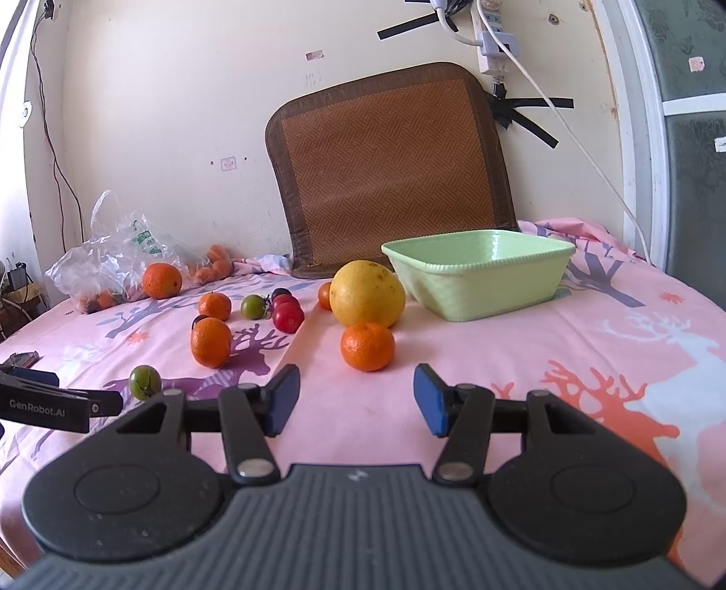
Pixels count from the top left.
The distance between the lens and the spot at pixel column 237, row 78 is fifty-three centimetres.
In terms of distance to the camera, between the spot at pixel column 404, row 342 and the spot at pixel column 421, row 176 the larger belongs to the spot at pixel column 421, row 176.
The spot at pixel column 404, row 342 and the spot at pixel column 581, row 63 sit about sixty-one centimetres from each other.
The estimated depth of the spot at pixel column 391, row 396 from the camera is twenty centimetres.
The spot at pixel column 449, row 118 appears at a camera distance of forty-eight centimetres.
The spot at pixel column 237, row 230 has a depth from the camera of sixty-four centimetres.
